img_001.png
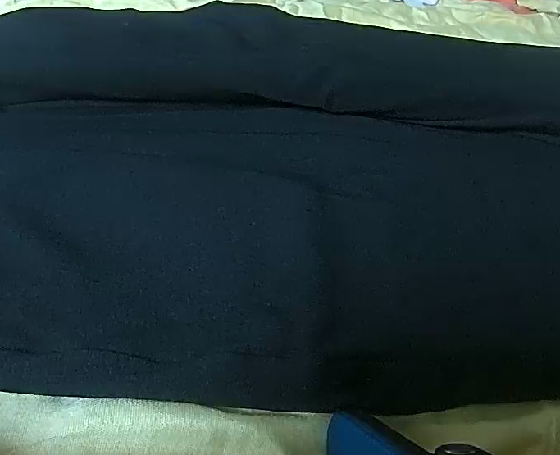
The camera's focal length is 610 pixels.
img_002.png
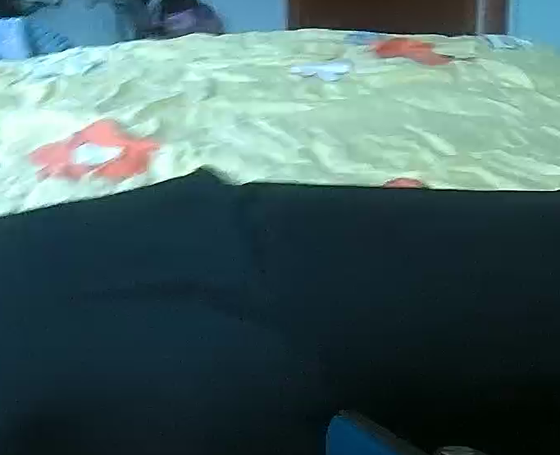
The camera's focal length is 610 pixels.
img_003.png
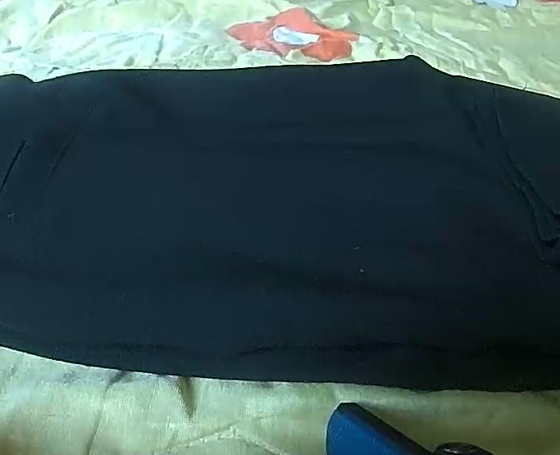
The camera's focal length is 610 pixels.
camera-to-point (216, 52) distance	391 mm
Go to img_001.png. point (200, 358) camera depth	158 mm
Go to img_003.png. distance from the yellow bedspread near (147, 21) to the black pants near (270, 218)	296 mm
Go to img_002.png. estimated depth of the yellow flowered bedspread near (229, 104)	504 mm
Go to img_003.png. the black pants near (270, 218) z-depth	212 mm
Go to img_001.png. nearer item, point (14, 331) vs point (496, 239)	point (14, 331)
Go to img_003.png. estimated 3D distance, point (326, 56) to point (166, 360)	287 mm
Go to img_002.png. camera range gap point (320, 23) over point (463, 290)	2177 mm
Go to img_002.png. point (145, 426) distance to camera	184 mm
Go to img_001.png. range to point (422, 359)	169 mm
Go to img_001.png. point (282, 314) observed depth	175 mm
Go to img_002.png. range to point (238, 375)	210 mm
